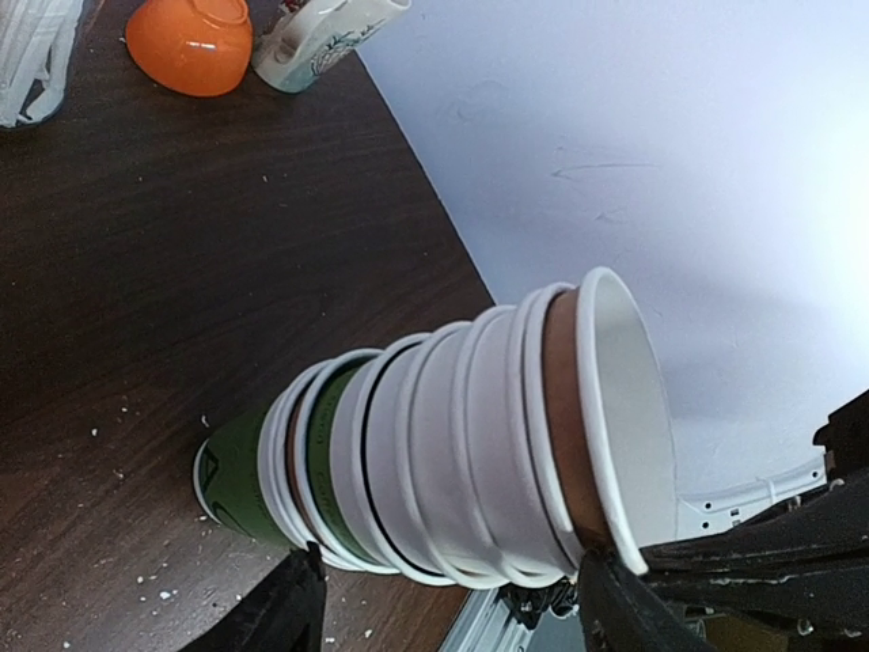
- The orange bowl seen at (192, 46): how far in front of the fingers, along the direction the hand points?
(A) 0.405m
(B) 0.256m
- B
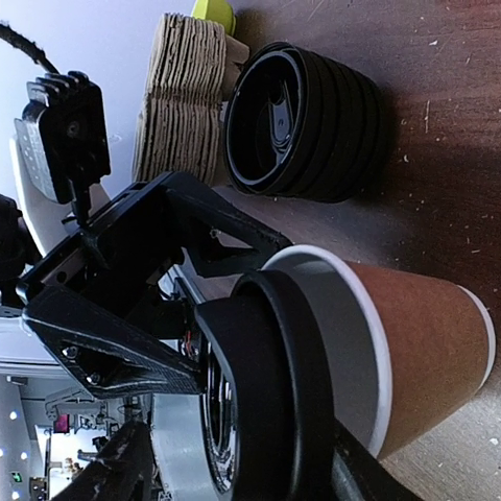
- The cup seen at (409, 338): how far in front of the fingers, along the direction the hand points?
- 0.010m
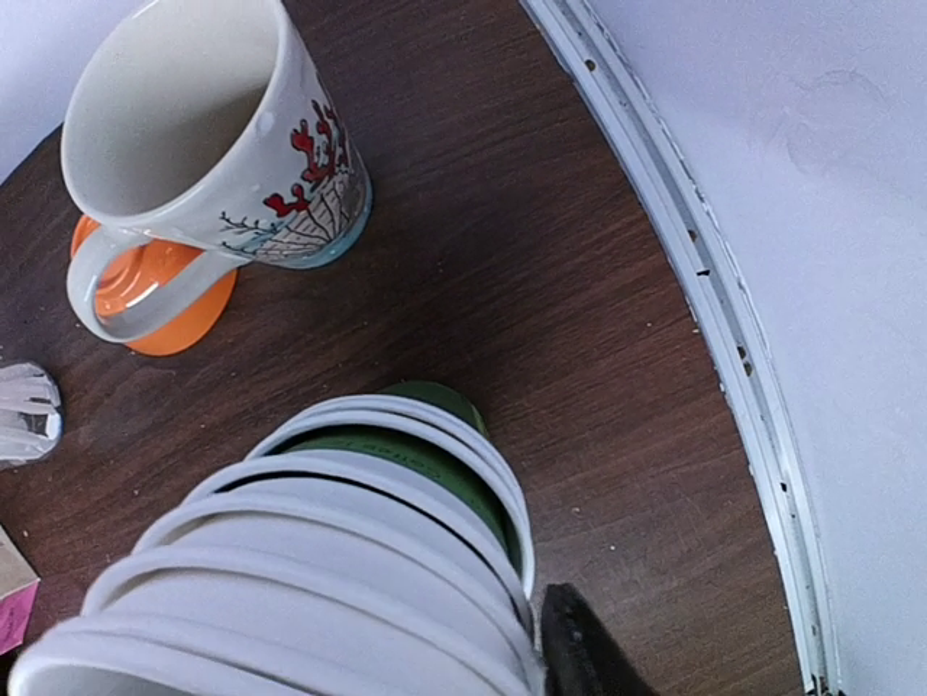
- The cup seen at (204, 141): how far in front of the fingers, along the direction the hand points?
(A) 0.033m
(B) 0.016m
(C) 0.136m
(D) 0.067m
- C
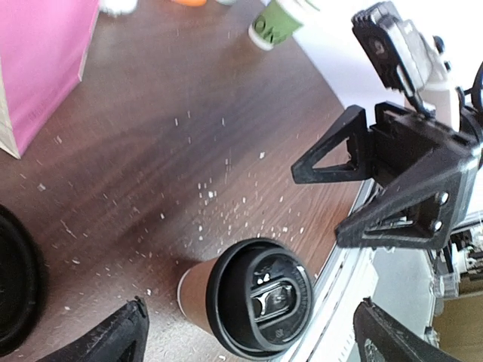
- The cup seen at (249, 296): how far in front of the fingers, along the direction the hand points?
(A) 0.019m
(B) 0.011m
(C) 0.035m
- C
